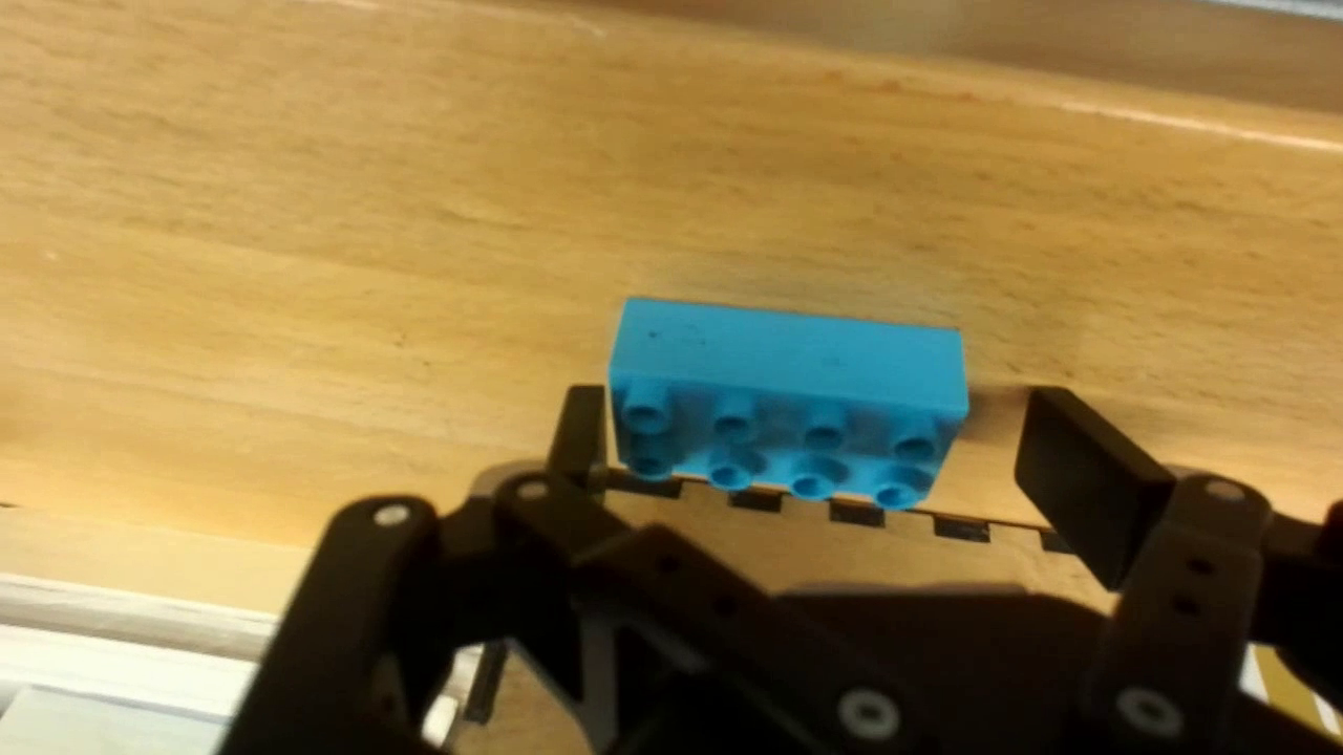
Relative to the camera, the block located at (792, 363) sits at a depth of 13.9cm.
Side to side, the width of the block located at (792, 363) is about 3.5cm.
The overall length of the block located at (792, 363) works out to 6.3cm.
